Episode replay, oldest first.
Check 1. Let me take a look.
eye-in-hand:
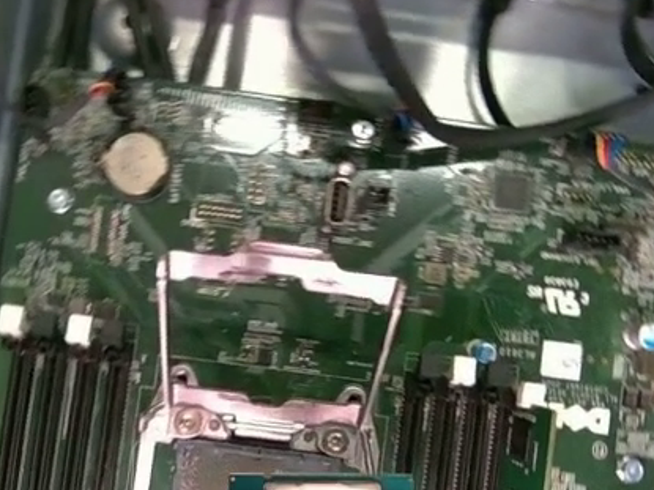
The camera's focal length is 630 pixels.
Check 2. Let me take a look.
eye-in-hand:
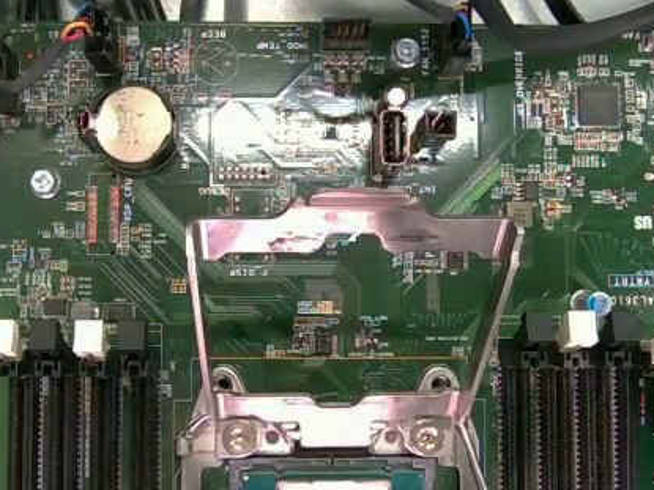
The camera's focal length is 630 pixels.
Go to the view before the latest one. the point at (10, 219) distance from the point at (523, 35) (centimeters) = 19.0
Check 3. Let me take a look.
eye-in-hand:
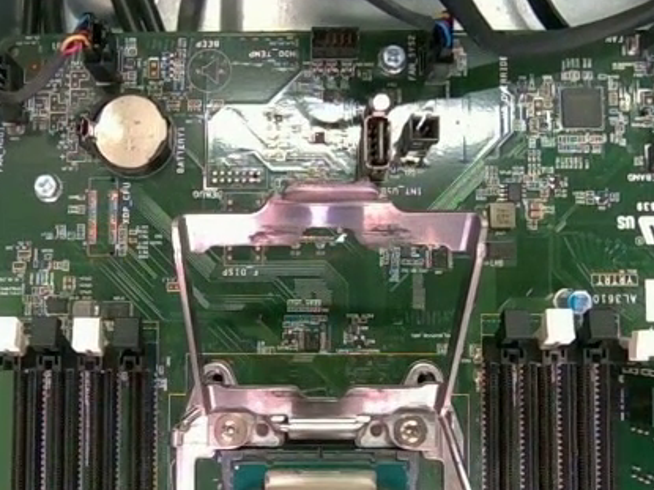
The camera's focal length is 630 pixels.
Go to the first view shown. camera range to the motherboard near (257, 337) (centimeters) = 20.0
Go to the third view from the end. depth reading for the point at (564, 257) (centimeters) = 21.2
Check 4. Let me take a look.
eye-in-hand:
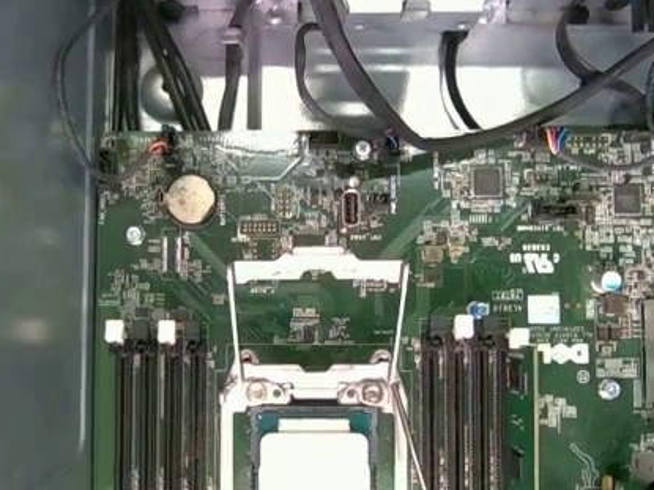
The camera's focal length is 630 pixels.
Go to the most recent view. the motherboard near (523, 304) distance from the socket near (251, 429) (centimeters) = 12.3
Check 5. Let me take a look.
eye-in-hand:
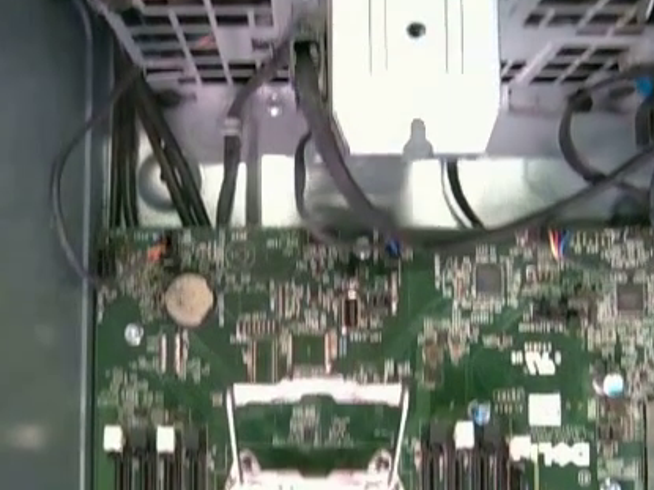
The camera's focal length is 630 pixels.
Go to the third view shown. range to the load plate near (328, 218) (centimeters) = 12.0
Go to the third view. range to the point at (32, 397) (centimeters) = 15.7
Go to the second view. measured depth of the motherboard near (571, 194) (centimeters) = 17.2
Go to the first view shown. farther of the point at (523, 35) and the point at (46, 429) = point at (523, 35)
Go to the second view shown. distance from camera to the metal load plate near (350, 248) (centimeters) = 16.5
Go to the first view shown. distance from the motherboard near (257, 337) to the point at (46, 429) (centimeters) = 7.2
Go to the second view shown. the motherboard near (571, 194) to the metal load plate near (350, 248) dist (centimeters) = 6.1
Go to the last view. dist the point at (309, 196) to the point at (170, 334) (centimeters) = 8.5
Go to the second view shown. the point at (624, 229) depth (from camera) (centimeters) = 17.2
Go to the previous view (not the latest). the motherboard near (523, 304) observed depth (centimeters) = 26.2
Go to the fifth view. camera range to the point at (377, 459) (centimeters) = 25.2
